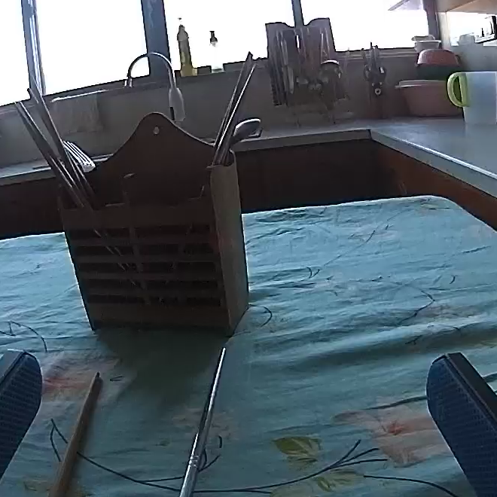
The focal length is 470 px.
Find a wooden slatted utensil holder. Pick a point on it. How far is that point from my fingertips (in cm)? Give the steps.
Where the fingertips would meet: pixel (234, 347), depth ≈ 12.9 cm
Wooden slatted utensil holder: pixel (160, 254), depth ≈ 37.5 cm
Forward = object depth − fingertip depth = 37.5 − 12.9 = 24.6 cm
Right of the fingertips ≈ -5.8 cm
Down from the fingertips ≈ -0.8 cm
Distance = √(forward² + right² + down²) = √(24.6² + (-5.8)² + (-0.8)²) = 25.3 cm
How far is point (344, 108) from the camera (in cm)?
173.6
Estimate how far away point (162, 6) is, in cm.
201.1
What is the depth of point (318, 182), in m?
1.418
